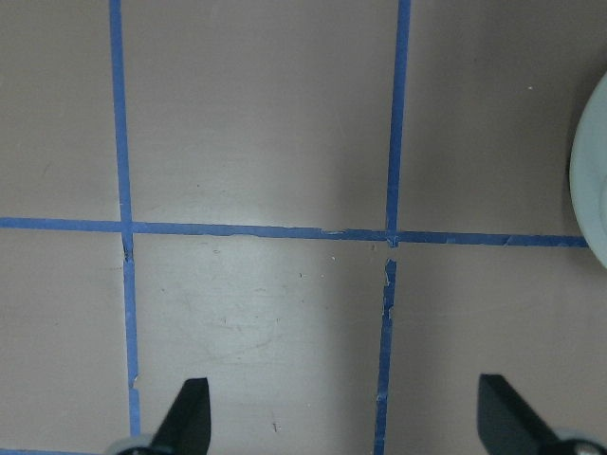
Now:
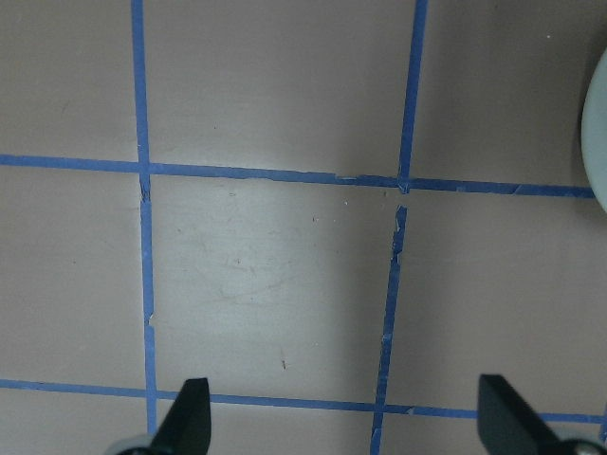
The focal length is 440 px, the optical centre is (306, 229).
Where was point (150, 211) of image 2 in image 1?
[133, 271]
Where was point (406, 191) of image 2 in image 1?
[394, 245]
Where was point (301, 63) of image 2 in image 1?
[283, 120]
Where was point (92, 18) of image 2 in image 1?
[74, 81]
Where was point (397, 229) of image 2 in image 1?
[387, 284]
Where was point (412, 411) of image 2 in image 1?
out of view
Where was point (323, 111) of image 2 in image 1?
[307, 166]
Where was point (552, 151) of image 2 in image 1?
[542, 200]
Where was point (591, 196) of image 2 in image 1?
[584, 246]
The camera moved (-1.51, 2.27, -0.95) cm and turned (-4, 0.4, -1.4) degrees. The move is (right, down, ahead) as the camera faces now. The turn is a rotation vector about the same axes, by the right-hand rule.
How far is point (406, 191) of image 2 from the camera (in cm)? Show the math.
Same point in image 1: (394, 245)
Lens distortion: small
Without the rotation = (394, 245) rotated by (4, -0.4, 1.4) degrees = (391, 216)
Disparity in y = 216 - 191 = 25 px
Pixels from centre = 216 - 229 = -13 px
Depth = (focal length * move down - pixels from centre * move ahead) / disparity = (440 * 2.27 - (-13) * (-0.95)) / 25 = (998.8 - 12.35) / 25 = 986.45 / 25 = 39.5 cm
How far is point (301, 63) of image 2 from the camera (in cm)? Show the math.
Same point in image 1: (283, 120)
Lens distortion: small
Without the rotation = (283, 120) rotated by (4, -0.4, 1.4) degrees = (283, 86)
Disparity in y = 86 - 63 = 23 px
Pixels from centre = 86 - 229 = -143 px
Depth = (focal length * move down - pixels from centre * move ahead) / disparity = (440 * 2.27 - (-143) * (-0.95)) / 23 = (998.8 - 135.85) / 23 = 862.95 / 23 = 37.5 cm
